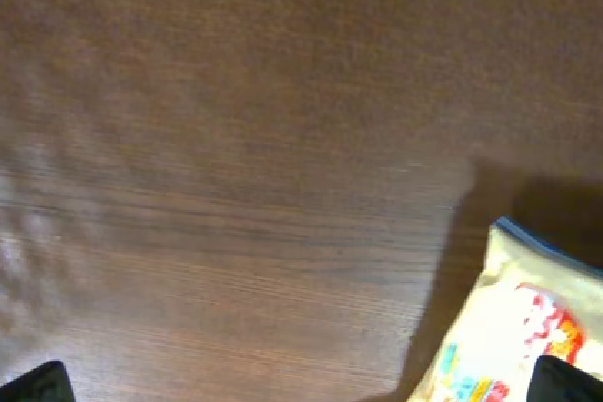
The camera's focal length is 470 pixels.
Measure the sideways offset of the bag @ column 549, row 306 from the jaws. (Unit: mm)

111 mm to the right

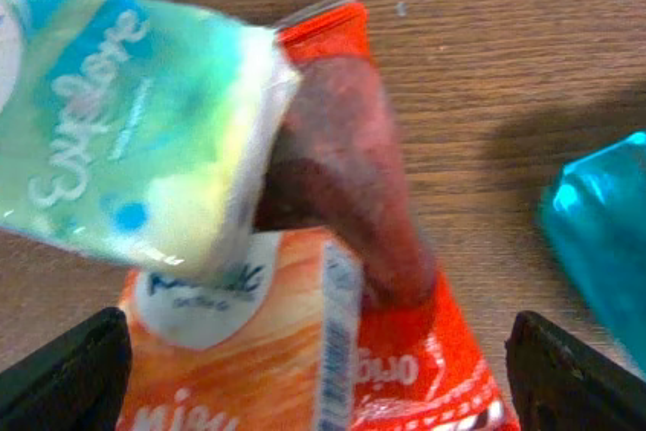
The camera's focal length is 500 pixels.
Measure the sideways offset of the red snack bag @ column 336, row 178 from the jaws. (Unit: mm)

5 mm to the right

